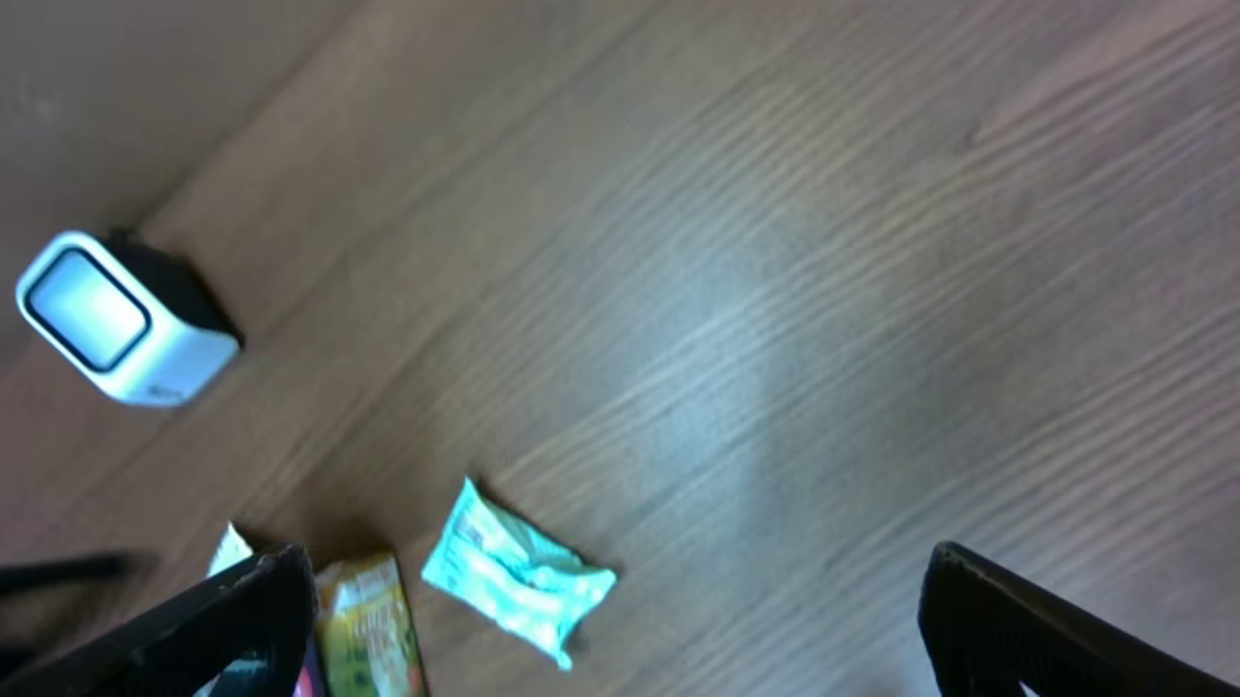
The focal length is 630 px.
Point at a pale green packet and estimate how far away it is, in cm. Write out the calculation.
Pixel: (496, 564)
Edge pixels: (444, 529), (581, 616)
Apparent size = √((581 − 444)² + (616 − 529)²) = 162 px
Real size ≈ 11.4 cm
Distance from the camera = focal length × real size / apparent size = 630 × 11.4 / 162 = 44.3 cm
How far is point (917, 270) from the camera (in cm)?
38.7
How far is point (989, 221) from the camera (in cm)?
37.7
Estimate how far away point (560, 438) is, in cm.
44.5
